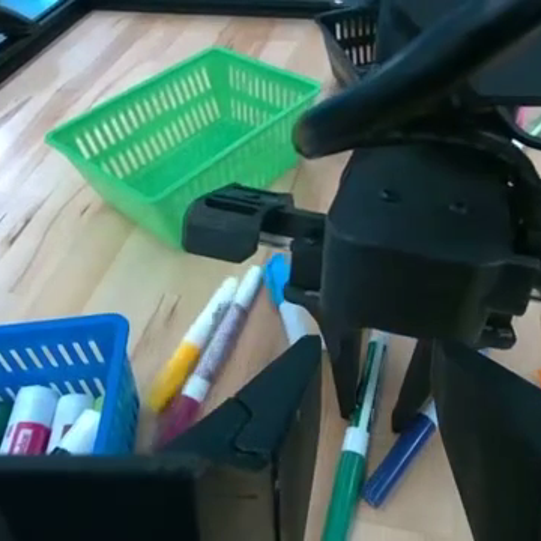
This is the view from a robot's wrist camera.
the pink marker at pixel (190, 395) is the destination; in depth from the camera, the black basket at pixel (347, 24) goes closer
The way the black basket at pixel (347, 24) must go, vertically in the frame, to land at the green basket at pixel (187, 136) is down.
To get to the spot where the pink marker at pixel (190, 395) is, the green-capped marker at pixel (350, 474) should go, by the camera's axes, 3.2 inches left, 1.1 inches up and 1.2 inches forward.
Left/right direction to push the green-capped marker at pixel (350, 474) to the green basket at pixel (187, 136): left.
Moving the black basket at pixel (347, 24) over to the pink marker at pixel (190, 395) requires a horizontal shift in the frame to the left.
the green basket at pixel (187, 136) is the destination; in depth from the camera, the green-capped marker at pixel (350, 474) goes farther
